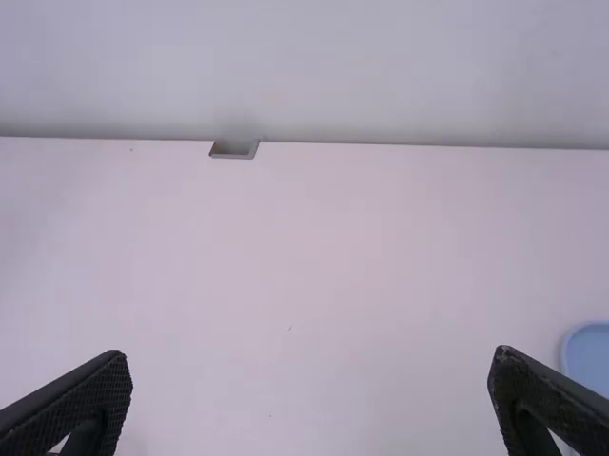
Say the depth of the spot at pixel <487, 152>. [inches]
approx. 16.6 in

What's the depth to the spot at pixel <205, 203> (inches)?
approx. 17.6 in

Identify the one closer to the camera: the spot at pixel <372, 105> or the spot at pixel <15, 439>.
the spot at pixel <15, 439>

Please compare the spot at pixel <119, 183> and the spot at pixel <176, 21> and say which is nearer to the camera.
the spot at pixel <176, 21>

Is the gap between the camera and the spot at pixel <118, 237> smaller than 10 in? (yes/no)
no

What's the distance between the spot at pixel <118, 237> and the spot at pixel <372, 105> (inches)?
approx. 13.3 in

